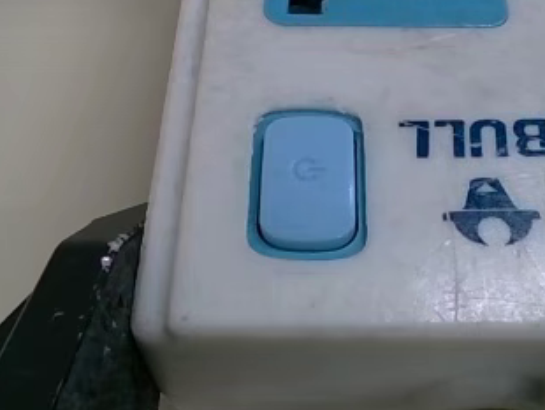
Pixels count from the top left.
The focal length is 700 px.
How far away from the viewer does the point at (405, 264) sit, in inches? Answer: 2.9 in
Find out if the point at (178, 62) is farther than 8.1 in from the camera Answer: no
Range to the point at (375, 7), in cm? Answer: 9.3 cm
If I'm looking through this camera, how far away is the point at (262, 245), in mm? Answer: 76 mm
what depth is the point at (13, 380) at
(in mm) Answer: 63 mm
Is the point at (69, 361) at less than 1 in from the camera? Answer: no
